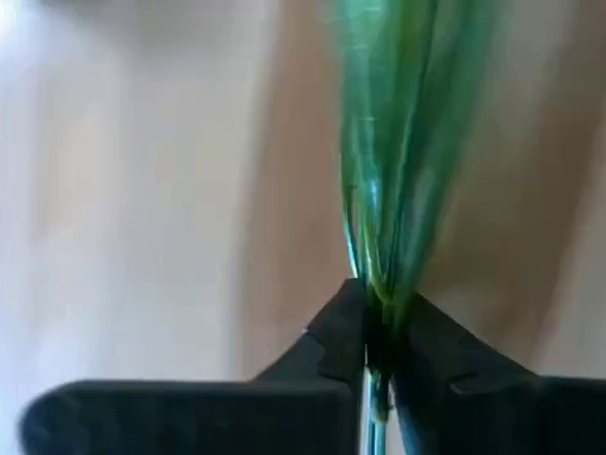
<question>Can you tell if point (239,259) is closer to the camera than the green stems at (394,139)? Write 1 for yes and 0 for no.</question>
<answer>0</answer>
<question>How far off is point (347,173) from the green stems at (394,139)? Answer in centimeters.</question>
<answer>About 1.7 cm.</answer>
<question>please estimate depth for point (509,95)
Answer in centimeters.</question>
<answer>About 9.3 cm.</answer>
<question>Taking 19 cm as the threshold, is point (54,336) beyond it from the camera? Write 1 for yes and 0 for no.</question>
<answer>0</answer>
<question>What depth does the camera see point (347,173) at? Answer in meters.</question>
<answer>About 0.105 m.</answer>
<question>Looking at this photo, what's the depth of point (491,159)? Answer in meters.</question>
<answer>About 0.096 m.</answer>
